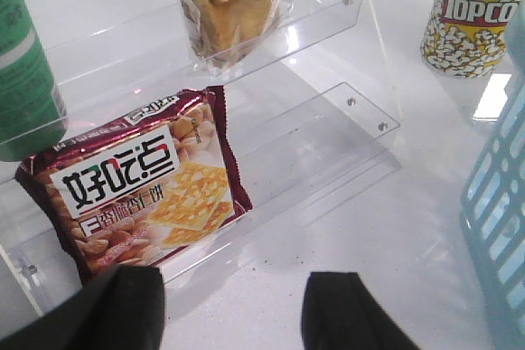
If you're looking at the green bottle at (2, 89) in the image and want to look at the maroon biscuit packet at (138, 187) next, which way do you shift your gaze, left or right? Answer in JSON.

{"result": "right"}

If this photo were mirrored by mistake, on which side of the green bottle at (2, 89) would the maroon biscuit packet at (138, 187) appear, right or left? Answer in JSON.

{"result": "left"}

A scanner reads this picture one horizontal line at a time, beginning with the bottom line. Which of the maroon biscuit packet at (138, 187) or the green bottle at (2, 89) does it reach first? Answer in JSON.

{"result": "the maroon biscuit packet"}

